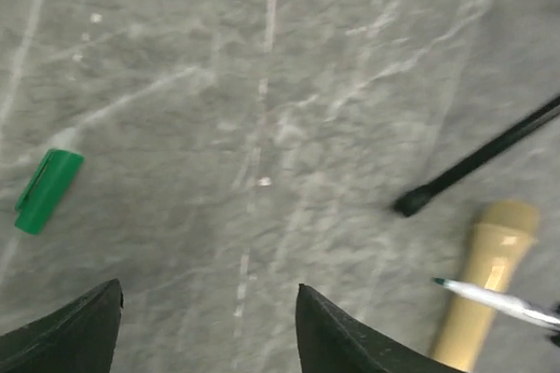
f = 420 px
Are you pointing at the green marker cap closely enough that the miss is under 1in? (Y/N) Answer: N
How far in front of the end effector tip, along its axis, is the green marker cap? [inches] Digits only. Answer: 2.6
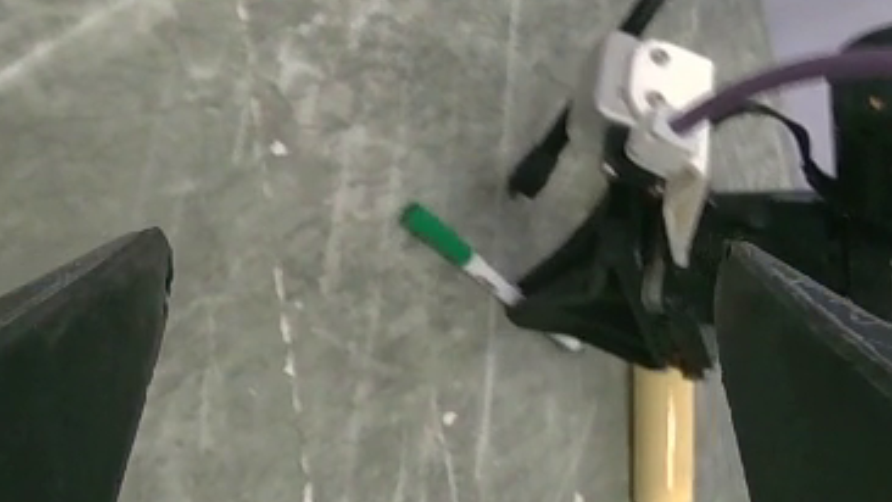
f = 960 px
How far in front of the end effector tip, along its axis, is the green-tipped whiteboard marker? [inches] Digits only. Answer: 6.4
